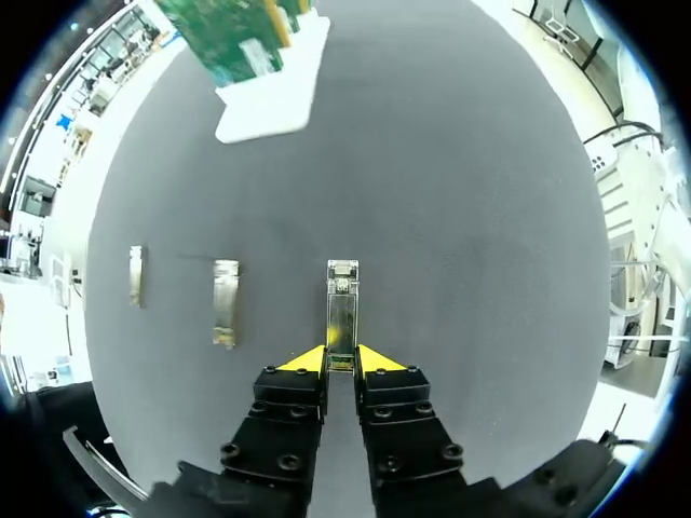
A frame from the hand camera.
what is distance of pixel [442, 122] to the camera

13.7 centimetres or so.

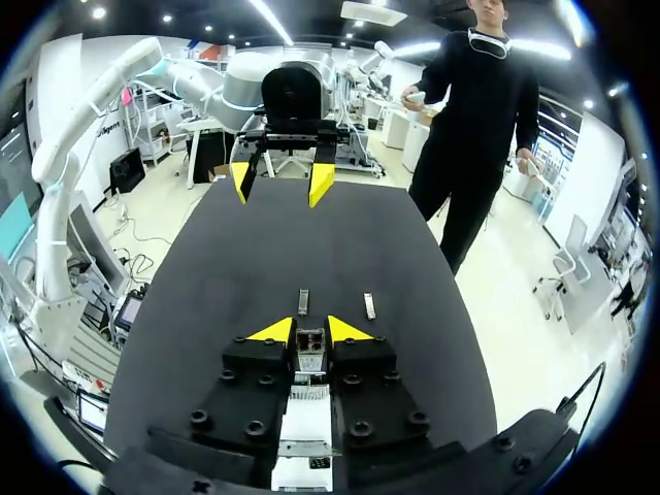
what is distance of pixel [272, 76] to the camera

18.0 centimetres or so.

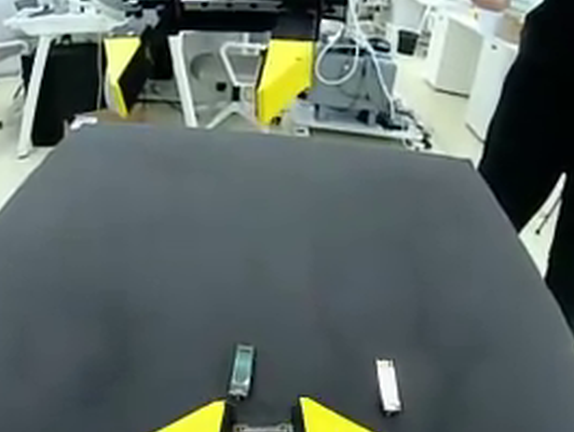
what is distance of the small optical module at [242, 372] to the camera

34.5 centimetres or so.

